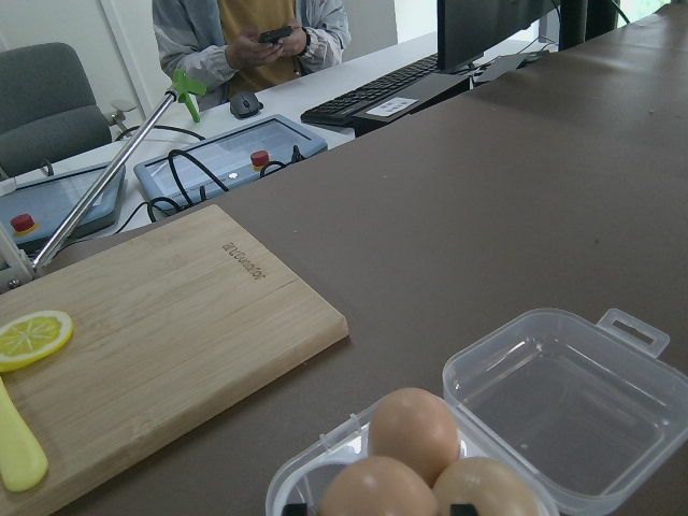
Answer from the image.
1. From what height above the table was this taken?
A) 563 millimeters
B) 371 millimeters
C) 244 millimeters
C
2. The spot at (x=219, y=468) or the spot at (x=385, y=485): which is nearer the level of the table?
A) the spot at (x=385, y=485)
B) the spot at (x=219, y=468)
B
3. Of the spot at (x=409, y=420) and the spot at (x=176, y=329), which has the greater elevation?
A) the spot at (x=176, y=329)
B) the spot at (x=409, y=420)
B
